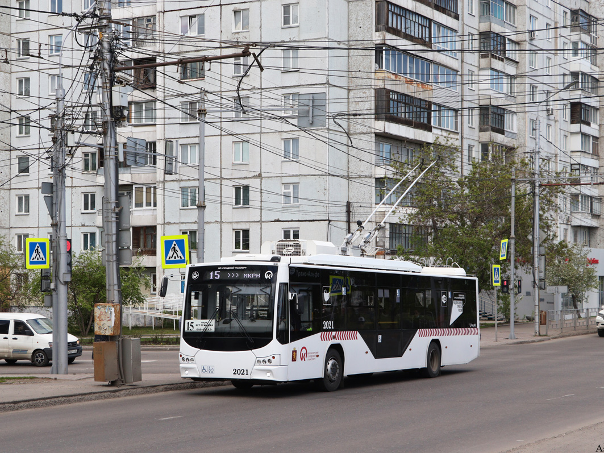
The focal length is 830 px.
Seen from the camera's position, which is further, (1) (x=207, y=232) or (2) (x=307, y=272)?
(1) (x=207, y=232)

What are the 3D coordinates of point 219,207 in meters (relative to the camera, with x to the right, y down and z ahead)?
(-5.24, -1.18, 52.36)

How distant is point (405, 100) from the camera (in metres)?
49.2

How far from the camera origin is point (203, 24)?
172 feet

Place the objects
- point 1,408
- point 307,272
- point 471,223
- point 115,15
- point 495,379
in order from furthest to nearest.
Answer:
1. point 115,15
2. point 471,223
3. point 495,379
4. point 307,272
5. point 1,408

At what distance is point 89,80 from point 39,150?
41360mm

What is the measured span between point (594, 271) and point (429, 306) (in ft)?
121

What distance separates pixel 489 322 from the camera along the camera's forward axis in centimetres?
5349

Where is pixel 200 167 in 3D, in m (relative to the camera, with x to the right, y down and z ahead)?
(-3.50, -2.04, 28.56)

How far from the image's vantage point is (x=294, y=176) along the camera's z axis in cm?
4969

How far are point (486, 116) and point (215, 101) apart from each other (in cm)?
2036

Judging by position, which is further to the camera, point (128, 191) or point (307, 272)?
point (128, 191)

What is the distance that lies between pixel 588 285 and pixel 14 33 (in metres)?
43.5

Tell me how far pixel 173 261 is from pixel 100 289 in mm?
23026

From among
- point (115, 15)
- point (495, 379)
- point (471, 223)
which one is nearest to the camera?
point (495, 379)

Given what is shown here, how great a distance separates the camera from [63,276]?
20.4m

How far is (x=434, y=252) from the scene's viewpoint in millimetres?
44416

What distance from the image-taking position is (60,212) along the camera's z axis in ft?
68.9

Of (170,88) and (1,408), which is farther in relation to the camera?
(170,88)

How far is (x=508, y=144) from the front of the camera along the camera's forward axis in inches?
2414

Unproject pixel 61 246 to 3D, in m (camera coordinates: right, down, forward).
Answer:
(-5.98, 0.49, 20.58)

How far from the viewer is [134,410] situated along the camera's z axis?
45.3 ft

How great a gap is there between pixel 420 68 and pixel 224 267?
37.0 metres
